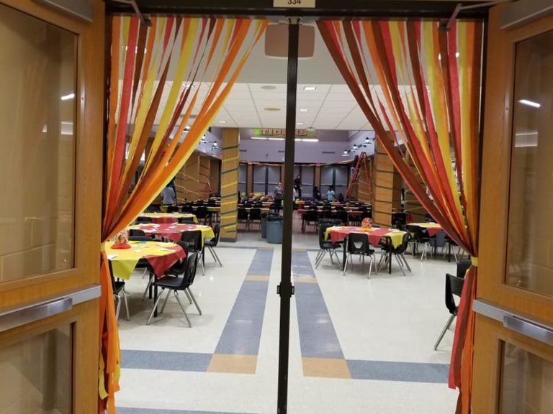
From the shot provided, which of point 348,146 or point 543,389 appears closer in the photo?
point 543,389

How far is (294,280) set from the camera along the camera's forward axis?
6.83 metres

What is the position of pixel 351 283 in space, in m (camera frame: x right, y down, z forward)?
(1.26, 1.30, 6.69)

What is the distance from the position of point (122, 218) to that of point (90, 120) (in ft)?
2.06

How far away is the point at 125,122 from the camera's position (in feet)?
8.10

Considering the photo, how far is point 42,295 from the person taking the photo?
2.03 metres

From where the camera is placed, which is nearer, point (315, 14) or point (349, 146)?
point (315, 14)

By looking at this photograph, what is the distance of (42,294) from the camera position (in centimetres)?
204

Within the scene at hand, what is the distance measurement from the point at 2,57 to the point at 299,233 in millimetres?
12010

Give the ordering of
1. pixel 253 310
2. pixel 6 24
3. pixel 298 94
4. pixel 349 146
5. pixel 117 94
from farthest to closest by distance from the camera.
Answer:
1. pixel 349 146
2. pixel 298 94
3. pixel 253 310
4. pixel 117 94
5. pixel 6 24

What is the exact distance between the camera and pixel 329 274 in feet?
24.1

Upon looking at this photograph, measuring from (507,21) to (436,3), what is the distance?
388mm

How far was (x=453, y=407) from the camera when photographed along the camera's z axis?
295 cm

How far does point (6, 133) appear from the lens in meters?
2.07

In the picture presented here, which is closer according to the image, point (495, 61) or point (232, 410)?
point (495, 61)

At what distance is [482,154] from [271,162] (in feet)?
72.1

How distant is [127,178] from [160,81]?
0.66m

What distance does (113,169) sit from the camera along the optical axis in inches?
96.3

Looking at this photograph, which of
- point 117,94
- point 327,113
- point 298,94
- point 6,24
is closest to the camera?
point 6,24

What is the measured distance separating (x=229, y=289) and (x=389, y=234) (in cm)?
314

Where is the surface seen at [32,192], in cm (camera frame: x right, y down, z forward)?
(-137, -8, 221)

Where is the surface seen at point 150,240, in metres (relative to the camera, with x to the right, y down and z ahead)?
(-2.01, 0.54, 6.32)

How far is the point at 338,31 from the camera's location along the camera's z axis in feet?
8.43
